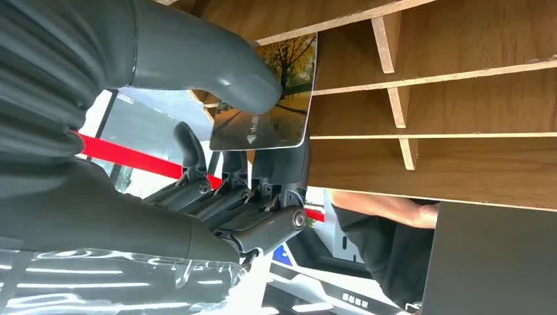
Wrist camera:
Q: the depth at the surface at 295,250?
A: roughly 39.5 inches
